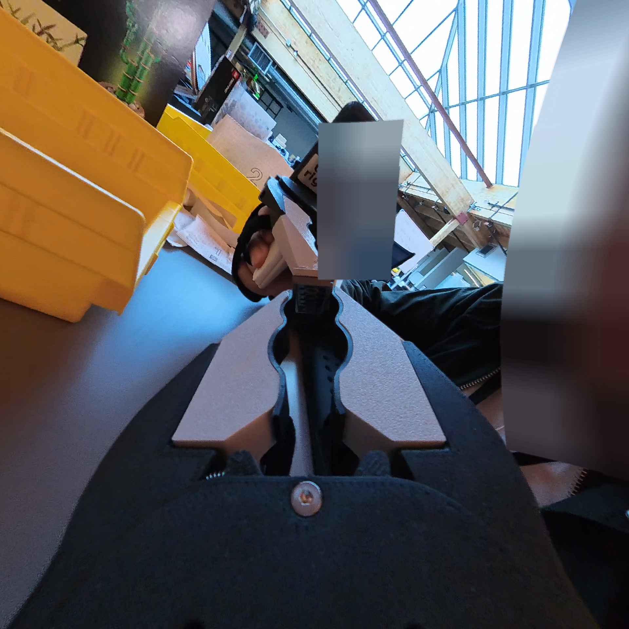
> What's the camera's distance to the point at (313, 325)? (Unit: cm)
42.5 centimetres
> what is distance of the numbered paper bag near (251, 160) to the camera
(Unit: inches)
23.3 inches
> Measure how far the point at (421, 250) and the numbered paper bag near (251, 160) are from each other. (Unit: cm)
413.7 centimetres
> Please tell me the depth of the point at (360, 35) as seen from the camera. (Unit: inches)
185.3 inches
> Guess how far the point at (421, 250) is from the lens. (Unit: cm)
422.8 centimetres
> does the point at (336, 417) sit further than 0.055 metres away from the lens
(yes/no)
yes
